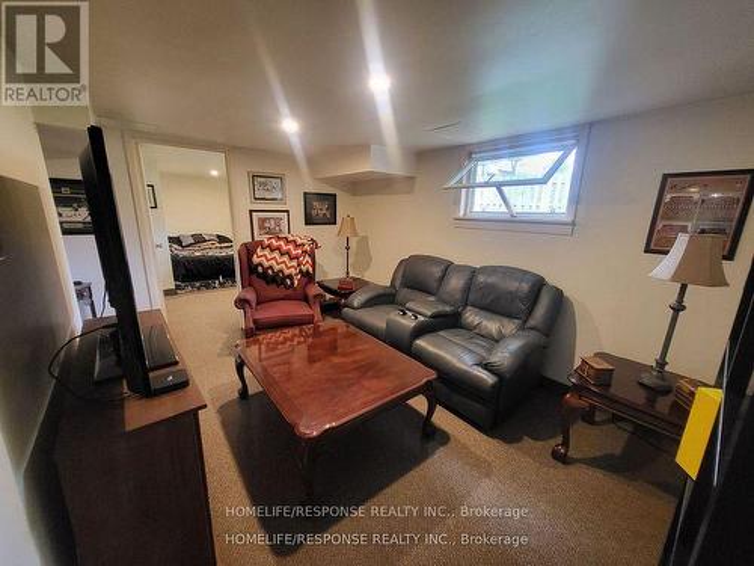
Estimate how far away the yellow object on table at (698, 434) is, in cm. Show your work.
Opposite edges: (712, 387), (684, 473)
True size ≈ 16.9 cm
Apparent size = √((712 − 684)² + (473 − 387)²) = 90 px
Focal length ≈ 290 px
Distance from the camera = focal length × true size / apparent size = 290 × 16.9 / 90 = 54.5 cm
